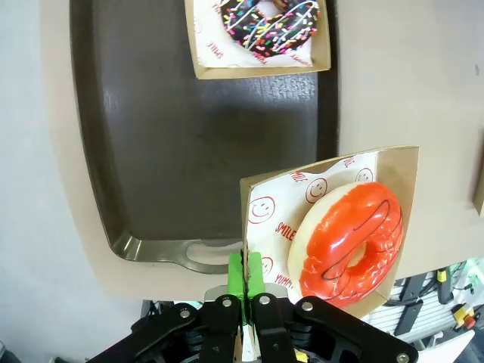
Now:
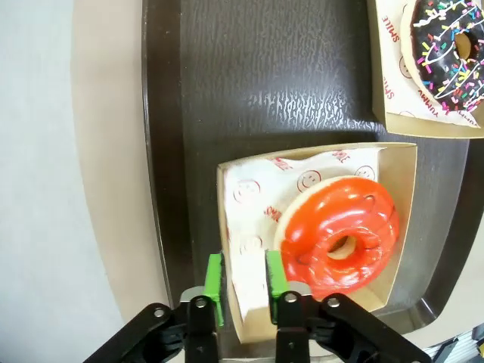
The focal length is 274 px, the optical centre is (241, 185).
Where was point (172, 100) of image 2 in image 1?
[91, 82]
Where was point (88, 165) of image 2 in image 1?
[53, 127]
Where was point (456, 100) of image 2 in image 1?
[262, 48]
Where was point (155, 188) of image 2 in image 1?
[82, 132]
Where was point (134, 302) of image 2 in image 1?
[84, 222]
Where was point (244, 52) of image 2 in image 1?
[126, 48]
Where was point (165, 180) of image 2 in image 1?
[89, 128]
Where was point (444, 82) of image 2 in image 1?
[245, 37]
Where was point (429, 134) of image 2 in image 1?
[240, 76]
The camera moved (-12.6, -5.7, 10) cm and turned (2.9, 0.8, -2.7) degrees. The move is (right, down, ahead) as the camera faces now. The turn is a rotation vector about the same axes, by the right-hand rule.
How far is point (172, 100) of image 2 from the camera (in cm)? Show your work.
Same point in image 1: (91, 82)
Lens distortion: too large to triangulate
Depth by eye ≈ 17.2 cm
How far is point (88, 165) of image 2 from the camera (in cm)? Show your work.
Same point in image 1: (53, 127)
Lens distortion: too large to triangulate
Depth by eye ≈ 19.4 cm
